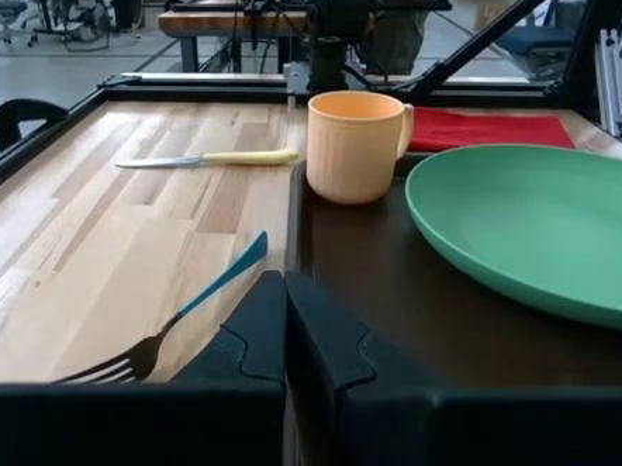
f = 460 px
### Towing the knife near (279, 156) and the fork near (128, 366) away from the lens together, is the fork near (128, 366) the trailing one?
yes

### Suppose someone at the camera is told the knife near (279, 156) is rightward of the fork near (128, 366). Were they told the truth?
yes

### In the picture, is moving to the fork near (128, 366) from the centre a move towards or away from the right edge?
away from

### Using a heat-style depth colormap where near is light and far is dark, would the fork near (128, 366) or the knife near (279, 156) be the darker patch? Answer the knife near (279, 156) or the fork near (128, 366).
the knife

